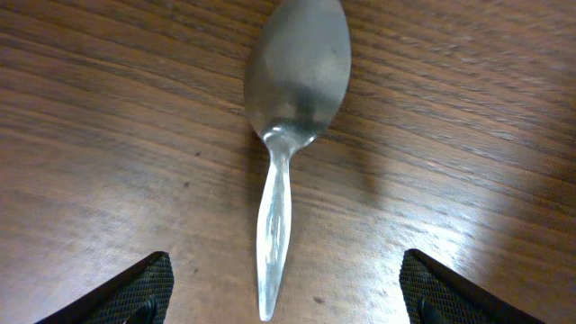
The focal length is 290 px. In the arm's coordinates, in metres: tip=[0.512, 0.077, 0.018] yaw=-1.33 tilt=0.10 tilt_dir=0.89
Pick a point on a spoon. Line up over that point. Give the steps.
Spoon: pixel (297, 77)
Spot straight below the gripper: (288, 240)
Error right in the picture ~ 0.002 m
Error up in the picture ~ 0.059 m
Picture right, in the arm's axes = (cos(yaw), sin(yaw)) = (cos(-1.33), sin(-1.33)) = (0.238, -0.971)
Picture up, in the arm's axes = (-sin(yaw), cos(yaw)) = (0.971, 0.238)
Move = error right * picture right + error up * picture up = 0.002 * (0.238, -0.971) + 0.059 * (0.971, 0.238) = (0.058, 0.012) m
Target = tip + move = (0.512, 0.077) + (0.058, 0.012) = (0.570, 0.089) m
Distance to move = sqrt(0.058**2 + 0.012**2) = 0.059 m
Lined up already (within 0.02 m)? 0.059 >= 0.02, so no
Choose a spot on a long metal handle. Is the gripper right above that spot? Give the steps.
Long metal handle: pixel (274, 214)
Spot straight below the gripper: (288, 240)
Error right in the picture ~ -0.005 m
Error up in the picture ~ 0.013 m
Picture right, in the arm's axes = (cos(yaw), sin(yaw)) = (cos(-1.33), sin(-1.33)) = (0.238, -0.971)
Picture up, in the arm's axes = (-sin(yaw), cos(yaw)) = (0.971, 0.238)
Move = error right * picture right + error up * picture up = -0.005 * (0.238, -0.971) + 0.013 * (0.971, 0.238) = (0.011, 0.008) m
Target = tip + move = (0.512, 0.077) + (0.011, 0.008) = (0.523, 0.085) m
Distance to move = sqrt(0.011**2 + 0.008**2) = 0.014 m
Lined up (within 0.02 m)? 0.014 < 0.02, so yes
